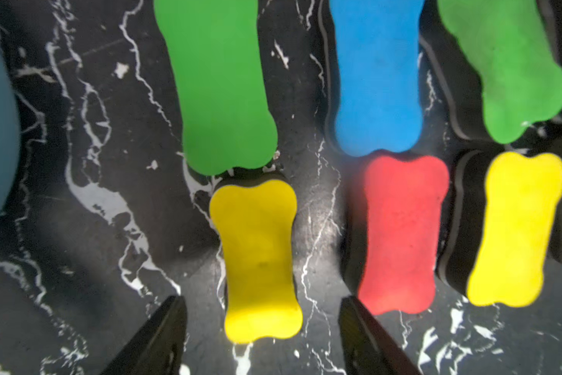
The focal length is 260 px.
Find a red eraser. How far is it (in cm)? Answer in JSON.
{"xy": [406, 188], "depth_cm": 11.3}
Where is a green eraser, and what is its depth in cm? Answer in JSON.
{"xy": [204, 7], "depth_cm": 9.7}
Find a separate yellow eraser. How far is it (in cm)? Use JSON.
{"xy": [253, 212], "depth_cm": 11.1}
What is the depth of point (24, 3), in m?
0.11
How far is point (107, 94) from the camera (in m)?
0.12
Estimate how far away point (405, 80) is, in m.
0.11
